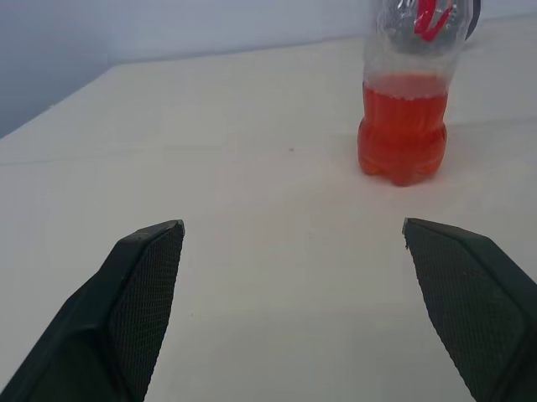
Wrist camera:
I'm curious how wide the drink at pixel (401, 134) is.
A: 2.8 cm B: 5.5 cm
B: 5.5 cm
Need depth of the drink at pixel (401, 134) from the camera.
A: 32.6 cm B: 8.4 cm C: 13.2 cm D: 20.8 cm
D: 20.8 cm
How far off is the bottle from whoever took this picture?
A: 32.2 cm B: 59.1 cm C: 9.5 cm D: 17.5 cm
D: 17.5 cm
